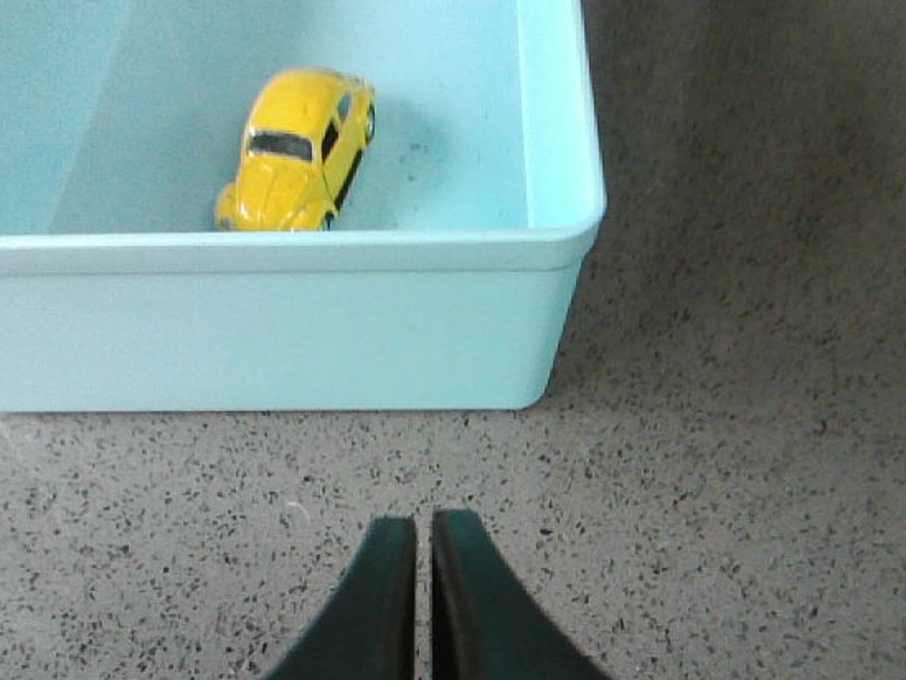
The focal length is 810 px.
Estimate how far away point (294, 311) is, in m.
0.243
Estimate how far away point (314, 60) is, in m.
0.425
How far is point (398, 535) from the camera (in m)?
0.106
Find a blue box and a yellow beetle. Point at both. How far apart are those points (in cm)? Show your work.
Blue box: at (81, 288), depth ≈ 23.3 cm
Yellow beetle: at (312, 119), depth ≈ 33.5 cm
Difference across the image ≈ 9.3 cm
Depth difference = 33.5 - 23.3 = 10.2 cm
Straight-line distance = sqrt(difference across the image^2 + depth difference^2) = sqrt(9.3^2 + 10.2^2) = 13.8 cm
